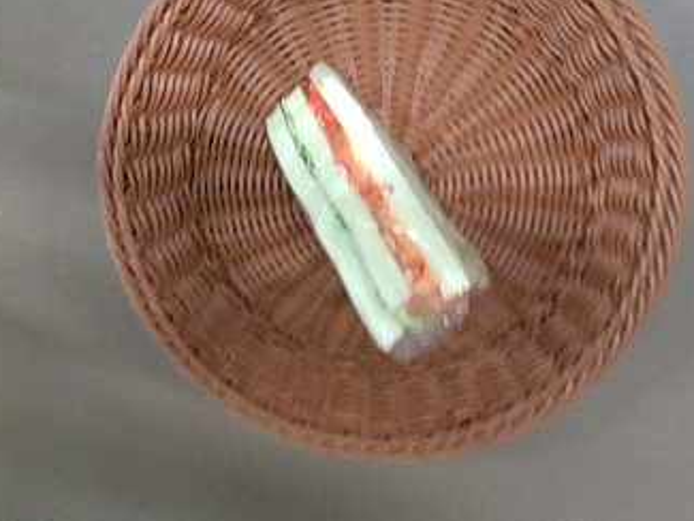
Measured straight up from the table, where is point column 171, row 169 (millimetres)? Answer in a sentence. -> Its height is 21 millimetres.
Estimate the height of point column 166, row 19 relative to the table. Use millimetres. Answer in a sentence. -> Its height is 52 millimetres.
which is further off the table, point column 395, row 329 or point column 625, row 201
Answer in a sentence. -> Point column 395, row 329 is higher.
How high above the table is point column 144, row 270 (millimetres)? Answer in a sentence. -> Its height is 47 millimetres.
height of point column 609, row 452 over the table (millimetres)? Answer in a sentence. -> It's 0 millimetres up.
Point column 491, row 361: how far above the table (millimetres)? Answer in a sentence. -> It's 25 millimetres up.
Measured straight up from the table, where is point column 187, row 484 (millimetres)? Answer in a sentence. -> Its height is 0 millimetres.
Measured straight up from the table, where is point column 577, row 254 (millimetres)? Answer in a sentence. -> It's 16 millimetres up.
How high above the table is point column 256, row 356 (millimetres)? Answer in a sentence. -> Its height is 25 millimetres.
